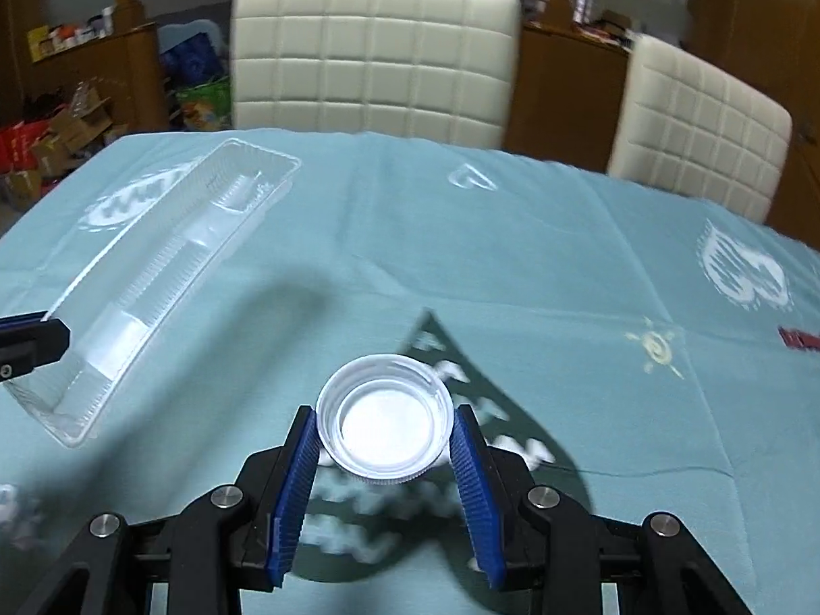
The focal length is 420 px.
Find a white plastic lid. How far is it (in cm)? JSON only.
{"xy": [385, 422], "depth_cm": 12.5}
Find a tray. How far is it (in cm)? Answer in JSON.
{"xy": [162, 287], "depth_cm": 17.3}
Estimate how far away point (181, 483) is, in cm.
16.4
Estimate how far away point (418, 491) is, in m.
0.171
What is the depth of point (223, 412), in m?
0.193
